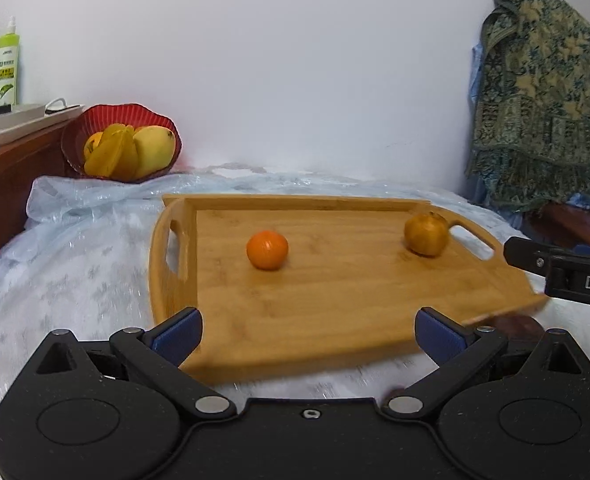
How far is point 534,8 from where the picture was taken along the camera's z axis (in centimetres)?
52.3

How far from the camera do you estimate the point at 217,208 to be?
394mm

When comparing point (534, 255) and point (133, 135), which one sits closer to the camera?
point (534, 255)

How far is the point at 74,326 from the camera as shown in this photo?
0.21m

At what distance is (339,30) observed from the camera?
59.9 cm

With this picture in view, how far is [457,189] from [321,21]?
1.871 feet

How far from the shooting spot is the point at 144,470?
1.59 inches

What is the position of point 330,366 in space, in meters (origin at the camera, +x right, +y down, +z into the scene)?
(0.022, 0.083, 0.204)

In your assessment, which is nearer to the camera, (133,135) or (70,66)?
(133,135)

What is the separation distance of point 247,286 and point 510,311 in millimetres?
234

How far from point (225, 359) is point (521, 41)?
91.9 cm

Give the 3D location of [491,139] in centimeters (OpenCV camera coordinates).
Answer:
(47.5, -24.1, 67.1)

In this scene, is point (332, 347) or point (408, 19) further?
point (408, 19)

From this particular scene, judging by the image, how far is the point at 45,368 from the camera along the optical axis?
0.223ft

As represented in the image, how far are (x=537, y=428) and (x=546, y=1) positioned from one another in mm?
1062

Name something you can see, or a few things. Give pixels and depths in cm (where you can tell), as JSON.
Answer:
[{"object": "small orange", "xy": [267, 249], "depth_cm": 28.4}, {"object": "brownish round fruit", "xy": [426, 233], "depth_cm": 33.4}, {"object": "wooden tray", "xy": [335, 313], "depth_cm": 25.6}, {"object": "red bowl", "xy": [122, 116]}]

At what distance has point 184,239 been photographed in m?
0.31

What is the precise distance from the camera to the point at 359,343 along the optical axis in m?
0.20
